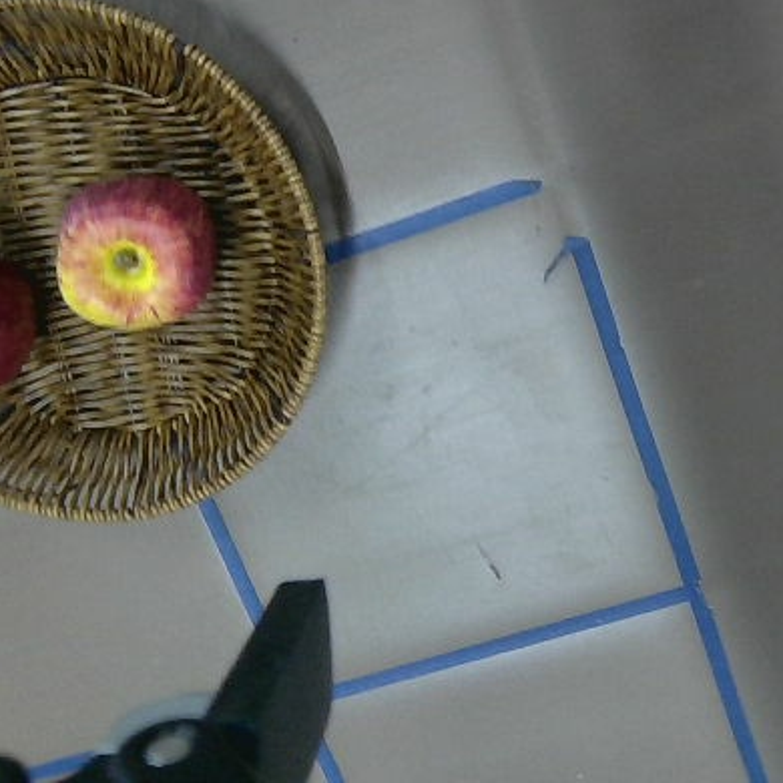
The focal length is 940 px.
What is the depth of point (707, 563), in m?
0.511
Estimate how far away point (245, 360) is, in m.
0.481
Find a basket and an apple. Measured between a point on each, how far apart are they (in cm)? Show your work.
Basket: pixel (19, 99), depth ≈ 45.2 cm
Apple: pixel (135, 239), depth ≈ 40.6 cm
Offset across the image ≈ 10.4 cm
Depth offset = 45.2 - 40.6 = 4.6 cm
Total distance = sqrt(offset across the image^2 + depth offset^2) = sqrt(10.4^2 + 4.6^2) = 11.4 cm
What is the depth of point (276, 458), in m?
0.506
